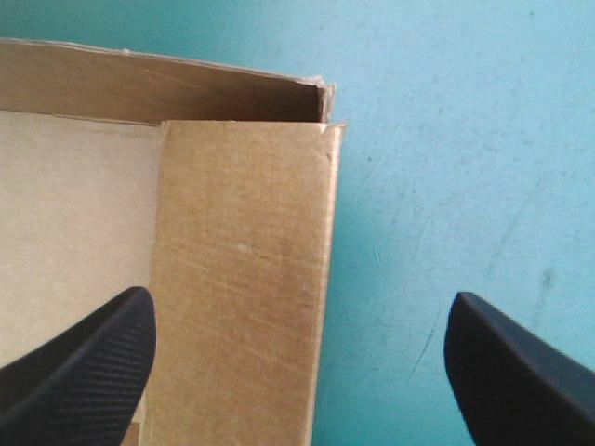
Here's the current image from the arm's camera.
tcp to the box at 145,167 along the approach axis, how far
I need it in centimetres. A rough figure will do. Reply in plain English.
For the fingertips to be even with the box at 145,167, the arm must advance 16 cm.

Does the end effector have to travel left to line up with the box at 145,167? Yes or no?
Yes.

